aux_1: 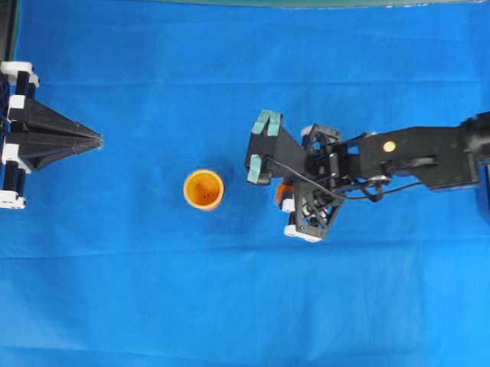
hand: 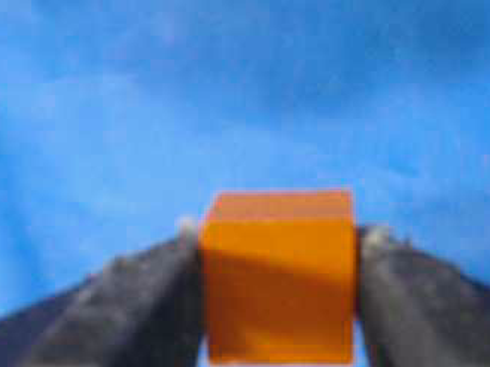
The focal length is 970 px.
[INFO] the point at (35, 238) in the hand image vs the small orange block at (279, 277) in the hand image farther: point at (35, 238) in the hand image
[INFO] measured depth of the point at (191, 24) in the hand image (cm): 22.9
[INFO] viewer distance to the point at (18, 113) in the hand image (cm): 23.7
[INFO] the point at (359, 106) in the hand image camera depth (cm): 22.6
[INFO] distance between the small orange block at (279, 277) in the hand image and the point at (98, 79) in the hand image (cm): 9.8
